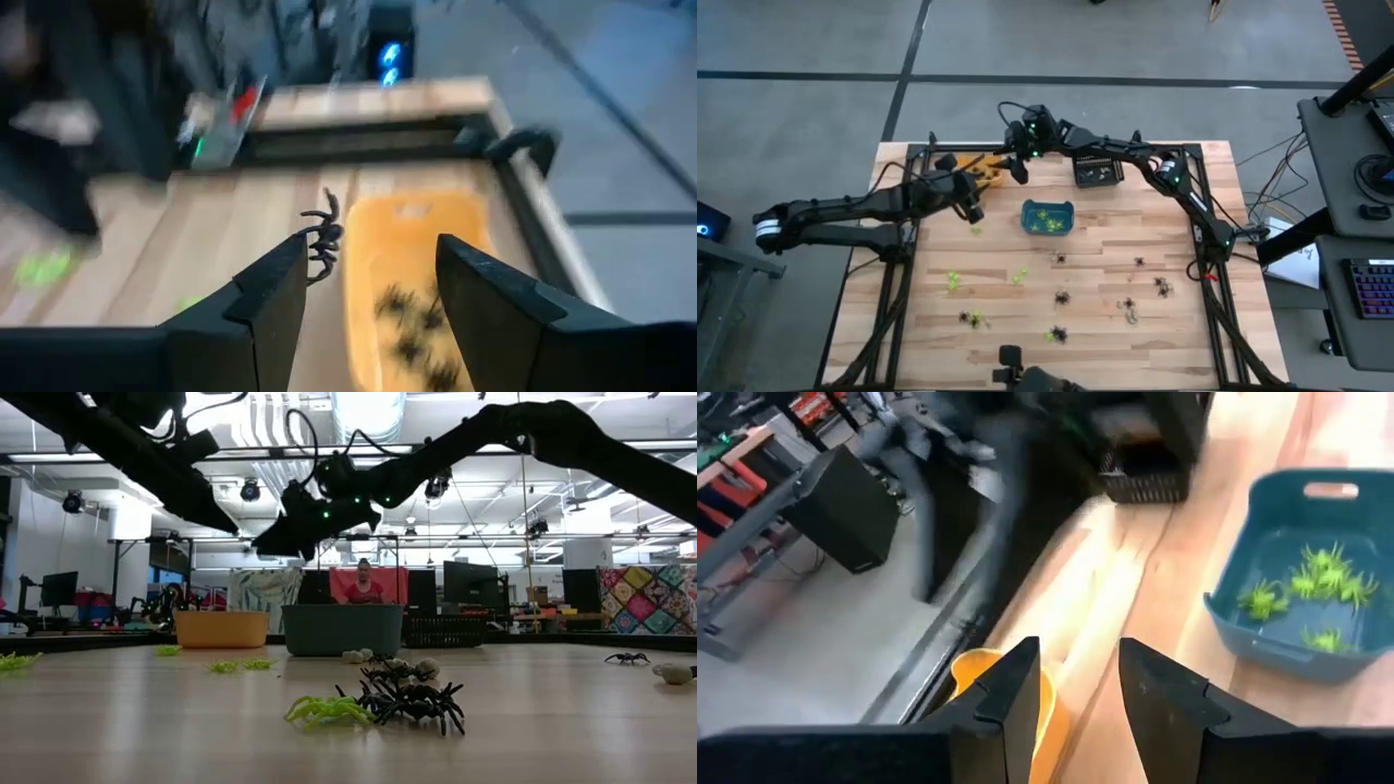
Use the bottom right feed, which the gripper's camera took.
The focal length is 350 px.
Given the wrist camera frame, should the end effector be moved up or down to point directly at the orange bin at 973,664?
A: down
B: up
A
sideways move needed to align with the orange bin at 973,664?
A: left: 7 cm
B: right: 7 cm
A
Camera distance of the orange bin at 973,664?
A: 111 cm
B: 29 cm
C: 71 cm
D: 46 cm
B
